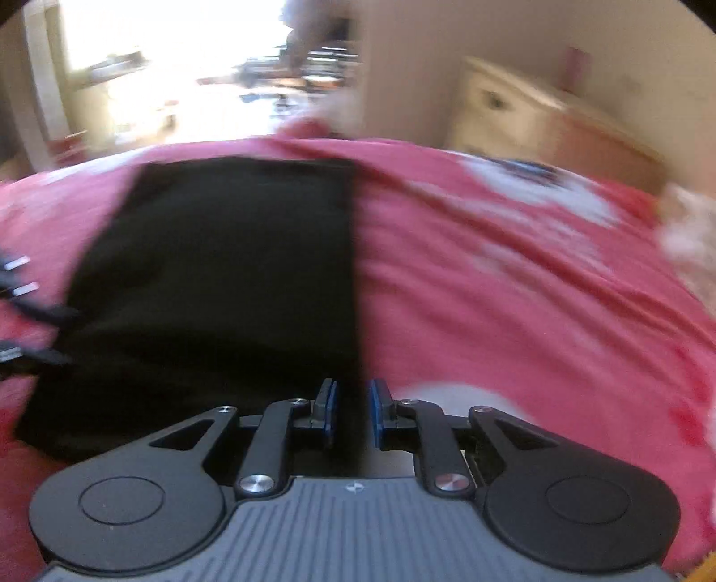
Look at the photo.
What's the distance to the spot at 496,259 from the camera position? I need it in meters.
0.236
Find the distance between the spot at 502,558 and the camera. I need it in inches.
1.3
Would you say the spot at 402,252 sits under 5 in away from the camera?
No.
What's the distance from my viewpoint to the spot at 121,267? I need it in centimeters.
19.2
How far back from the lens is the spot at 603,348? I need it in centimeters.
19.4
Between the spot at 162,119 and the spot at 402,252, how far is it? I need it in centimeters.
228.1
